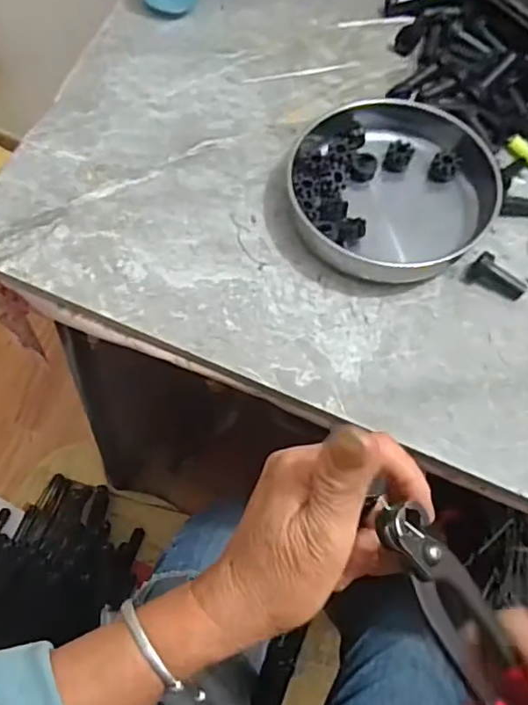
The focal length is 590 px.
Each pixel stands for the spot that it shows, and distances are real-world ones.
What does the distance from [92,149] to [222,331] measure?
0.178 metres

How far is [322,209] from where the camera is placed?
451 mm

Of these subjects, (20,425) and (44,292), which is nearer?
(44,292)

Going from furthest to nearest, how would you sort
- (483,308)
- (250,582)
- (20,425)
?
(20,425), (483,308), (250,582)

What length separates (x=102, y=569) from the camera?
937 millimetres

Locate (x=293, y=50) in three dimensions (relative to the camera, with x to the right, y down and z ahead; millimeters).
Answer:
(18, -231, 539)

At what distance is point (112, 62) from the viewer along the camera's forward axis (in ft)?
1.673

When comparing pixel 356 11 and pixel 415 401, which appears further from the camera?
pixel 356 11

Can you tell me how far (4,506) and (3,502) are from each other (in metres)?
0.012

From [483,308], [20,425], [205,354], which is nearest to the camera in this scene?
[205,354]

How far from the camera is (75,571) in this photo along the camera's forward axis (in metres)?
0.910

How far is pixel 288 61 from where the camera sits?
20.95 inches

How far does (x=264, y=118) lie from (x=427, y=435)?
27.4cm

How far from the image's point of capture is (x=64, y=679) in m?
0.241

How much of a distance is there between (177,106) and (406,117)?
6.70 inches

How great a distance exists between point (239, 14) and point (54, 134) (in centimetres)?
18.9

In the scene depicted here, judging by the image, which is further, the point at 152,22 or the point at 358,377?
the point at 152,22

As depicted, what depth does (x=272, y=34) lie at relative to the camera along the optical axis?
0.538m

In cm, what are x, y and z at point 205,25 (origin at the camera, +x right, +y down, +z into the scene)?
(-5.4, -25.7, 54.7)

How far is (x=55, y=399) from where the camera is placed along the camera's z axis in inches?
46.67

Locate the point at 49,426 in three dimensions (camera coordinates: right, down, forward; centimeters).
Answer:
(-44.1, 15.5, 116.4)

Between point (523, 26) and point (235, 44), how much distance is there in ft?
0.726

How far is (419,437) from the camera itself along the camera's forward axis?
0.387 meters
